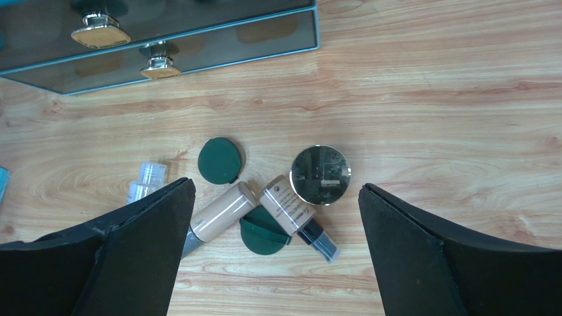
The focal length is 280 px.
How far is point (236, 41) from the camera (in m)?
0.271
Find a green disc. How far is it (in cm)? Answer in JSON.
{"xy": [219, 161], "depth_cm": 31.5}
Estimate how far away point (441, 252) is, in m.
0.074
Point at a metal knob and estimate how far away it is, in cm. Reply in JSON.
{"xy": [100, 35], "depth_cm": 21.2}
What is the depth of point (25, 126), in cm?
37.6
